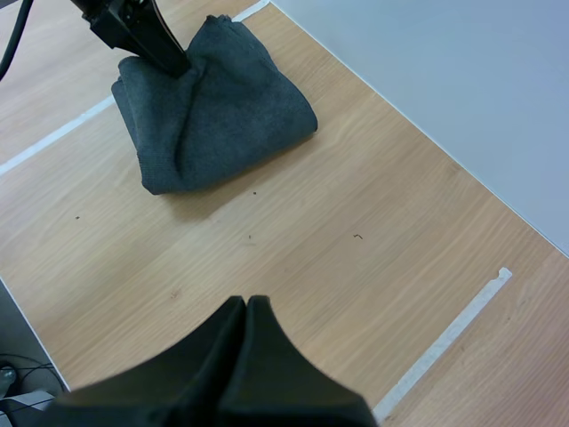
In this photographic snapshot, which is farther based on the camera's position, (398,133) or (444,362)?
(398,133)

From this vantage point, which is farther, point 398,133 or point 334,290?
point 398,133

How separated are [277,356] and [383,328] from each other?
28.3cm

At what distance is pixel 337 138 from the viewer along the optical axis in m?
0.40

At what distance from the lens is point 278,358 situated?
74mm

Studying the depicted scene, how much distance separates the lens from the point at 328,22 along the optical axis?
456mm

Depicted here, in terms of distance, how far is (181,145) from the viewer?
1.190 ft

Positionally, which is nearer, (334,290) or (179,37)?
(334,290)

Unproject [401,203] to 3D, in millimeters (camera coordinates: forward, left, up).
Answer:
(374, -123, 15)

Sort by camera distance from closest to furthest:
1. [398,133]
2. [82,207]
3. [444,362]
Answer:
[444,362] < [82,207] < [398,133]

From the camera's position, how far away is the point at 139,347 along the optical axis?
32.1 cm

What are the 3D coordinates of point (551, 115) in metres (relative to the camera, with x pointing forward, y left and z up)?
(0.415, -0.320, 0.124)

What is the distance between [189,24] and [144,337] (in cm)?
39.0

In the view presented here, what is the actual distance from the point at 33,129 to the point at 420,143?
450 millimetres

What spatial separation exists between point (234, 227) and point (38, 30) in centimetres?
37.7

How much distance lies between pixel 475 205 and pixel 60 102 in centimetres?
49.4

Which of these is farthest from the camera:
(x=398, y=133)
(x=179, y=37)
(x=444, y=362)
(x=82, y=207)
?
(x=179, y=37)

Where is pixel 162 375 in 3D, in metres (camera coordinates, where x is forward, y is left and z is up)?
(0.061, 0.023, -0.029)

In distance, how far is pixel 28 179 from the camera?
1.228 ft

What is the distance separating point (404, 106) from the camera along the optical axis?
0.41 meters

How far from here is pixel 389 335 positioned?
329 mm

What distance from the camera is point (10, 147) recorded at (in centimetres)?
38.7

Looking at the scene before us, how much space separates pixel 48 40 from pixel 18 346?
90.6 centimetres
